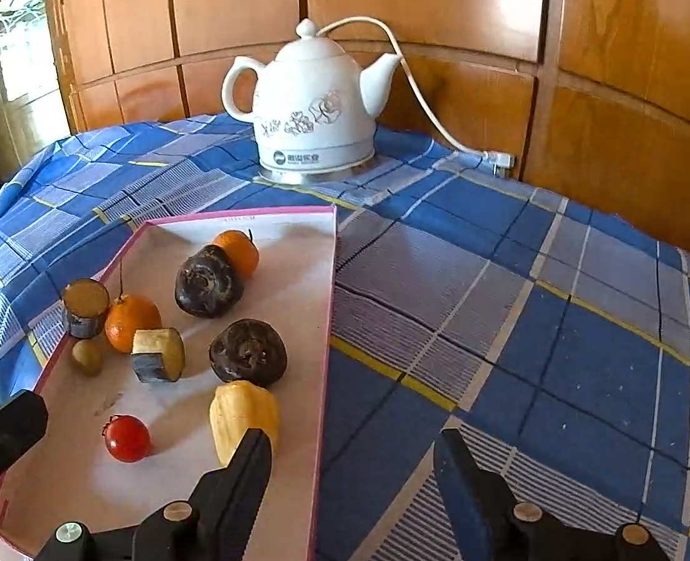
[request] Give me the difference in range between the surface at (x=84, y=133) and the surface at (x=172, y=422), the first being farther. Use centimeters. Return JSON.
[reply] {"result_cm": 55.7}
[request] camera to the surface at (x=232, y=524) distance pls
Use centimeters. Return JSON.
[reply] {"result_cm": 7.1}
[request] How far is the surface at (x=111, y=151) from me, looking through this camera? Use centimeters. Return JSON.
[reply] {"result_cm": 69.4}
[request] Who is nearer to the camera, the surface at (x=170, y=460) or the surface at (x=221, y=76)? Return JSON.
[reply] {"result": "surface at (x=170, y=460)"}
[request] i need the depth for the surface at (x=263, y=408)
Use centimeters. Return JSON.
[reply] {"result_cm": 17.5}
